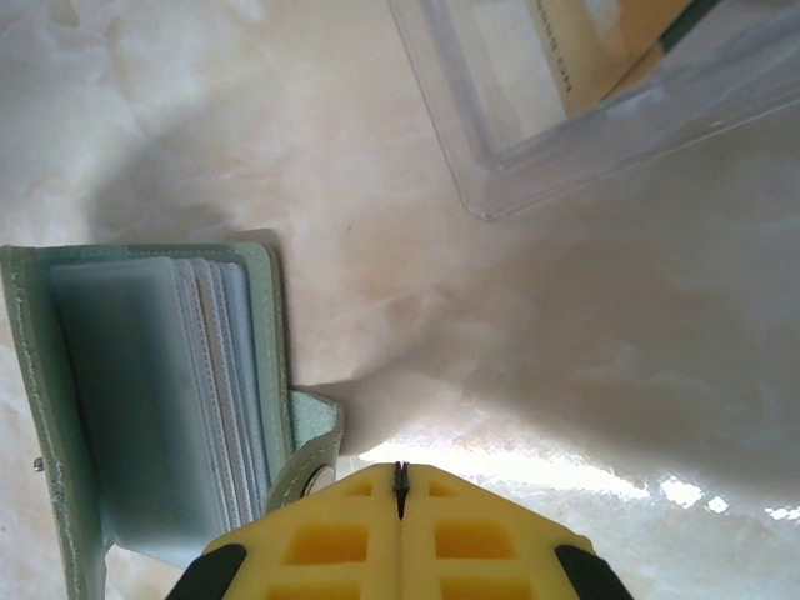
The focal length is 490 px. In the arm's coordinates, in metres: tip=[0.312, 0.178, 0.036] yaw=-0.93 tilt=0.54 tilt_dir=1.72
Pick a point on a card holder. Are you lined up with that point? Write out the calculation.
Card holder: at (123, 469)
Where the gripper would land: (455, 433)
Offset right in the picture: about -0.095 m
Offset up in the picture: about -0.023 m
Picture right, in the arm's axes = (cos(yaw), sin(yaw)) = (cos(-0.93), sin(-0.93)) = (0.598, -0.802)
Picture up, in the arm's axes = (-sin(yaw), cos(yaw)) = (0.802, 0.598)
Move = offset right * picture right + offset up * picture up = -0.095 * (0.598, -0.802) + (-0.023) * (0.802, 0.598) = (-0.075, 0.062) m
Target = tip + move = (0.312, 0.178) + (-0.075, 0.062) = (0.237, 0.240) m
Length of the move = sqrt((-0.075)^2 + 0.062^2) = 0.097 m
Lined up (within 0.02 m)? 0.097 >= 0.02, so no
